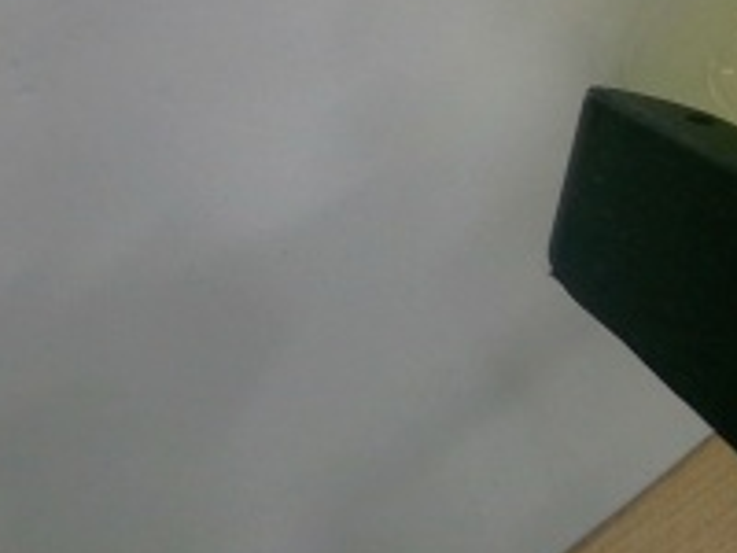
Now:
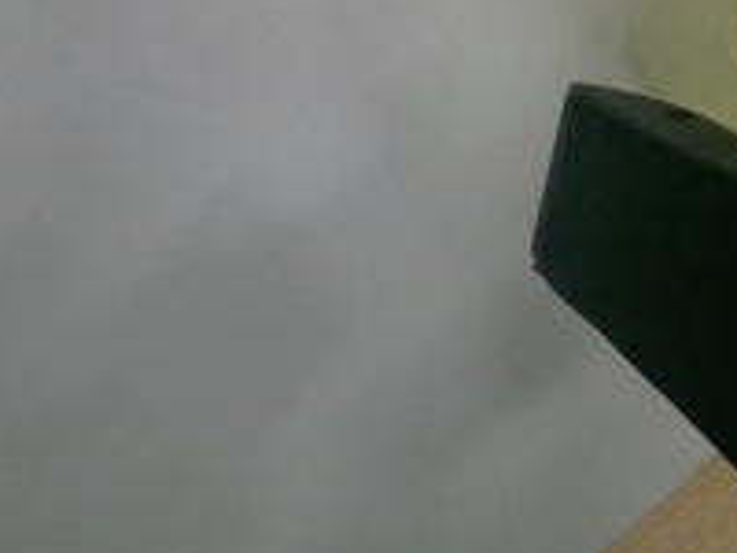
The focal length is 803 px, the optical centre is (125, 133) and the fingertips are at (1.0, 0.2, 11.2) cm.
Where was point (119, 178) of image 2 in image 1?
[135, 180]
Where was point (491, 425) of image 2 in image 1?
[479, 423]
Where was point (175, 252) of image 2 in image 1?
[184, 250]
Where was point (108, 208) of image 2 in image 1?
[123, 207]
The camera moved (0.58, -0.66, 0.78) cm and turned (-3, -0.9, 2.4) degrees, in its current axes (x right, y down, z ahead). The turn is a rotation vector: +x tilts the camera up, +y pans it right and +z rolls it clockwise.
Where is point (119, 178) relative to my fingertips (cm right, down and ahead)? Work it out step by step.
Same point in image 1: (135, 180)
Lens distortion: small
With the camera's turn undone = (135, 180) rotated by (3, 0.9, -2.4) degrees = (149, 137)
Disparity in y = 137 - 178 = -41 px
Pixels from centre = 137 - 133 = 4 px
Depth = (focal length × move down - pixels from centre × move ahead) / disparity = (803 × (-0.66) - 4 × 0.78) / (-41) = (-529.98 - 3.12) / (-41) = -533.1 / (-41) = 13.0 cm
Right of the camera = (x - centre x) × depth / focal length = (119 - 125) × 13.0 / 803 = -0.1 cm
Down from the camera = (y - centre y) × depth / focal length = (178 - 133) × 13.0 / 803 = 0.7 cm
Offset = (right, down, depth) - fingertips = (-0.1, 0.7, 13.0) - (1.0, 0.2, 11.2) = (-1.1, 0.5, 1.8) cm
Between the fingers? no
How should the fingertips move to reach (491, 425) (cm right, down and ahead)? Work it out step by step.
Same point in image 1: (479, 423)
Lens distortion: small
With the camera's turn undone = (479, 423) rotated by (3, 0.9, -2.4) degrees = (499, 363)
Disparity in y = 363 - 425 = -62 px
Pixels from centre = 363 - 133 = 230 px
Depth = (focal length × move down - pixels from centre × move ahead) / disparity = (803 × (-0.66) - 230 × 0.78) / (-62) = (-529.98 - 179.4) / (-62) = -709.38 / (-62) = 11.4 cm
Right of the camera = (x - centre x) × depth / focal length = (491 - 125) × 11.4 / 803 = 5.2 cm
Down from the camera = (y - centre y) × depth / focal length = (425 - 133) × 11.4 / 803 = 4.1 cm
Offset = (right, down, depth) - fingertips = (5.2, 4.1, 11.4) - (1.0, 0.2, 11.2) = (4.2, 3.9, 0.2) cm
Between the fingers? no
